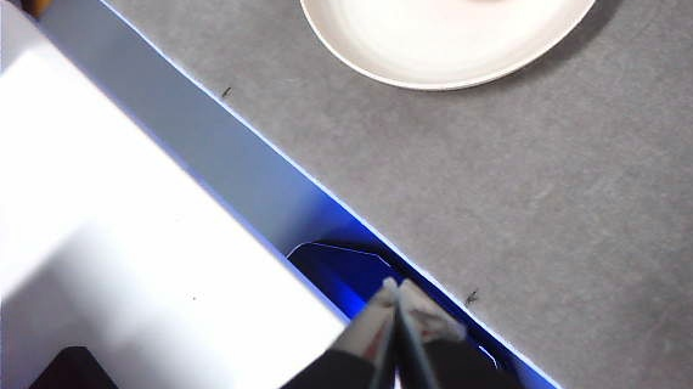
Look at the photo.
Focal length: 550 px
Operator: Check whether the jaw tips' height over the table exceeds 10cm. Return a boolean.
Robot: true
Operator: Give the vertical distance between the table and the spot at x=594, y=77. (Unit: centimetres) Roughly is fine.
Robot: 0cm
